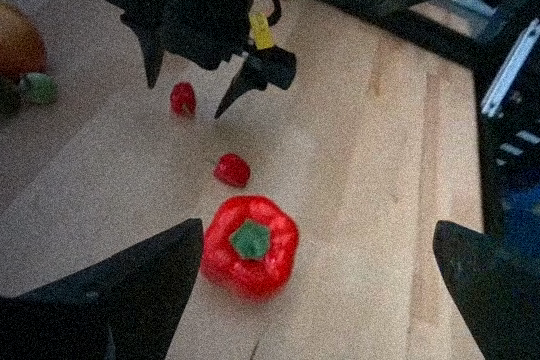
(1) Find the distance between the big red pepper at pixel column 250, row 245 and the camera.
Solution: 22.9 centimetres
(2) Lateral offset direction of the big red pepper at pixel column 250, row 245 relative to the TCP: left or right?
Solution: left
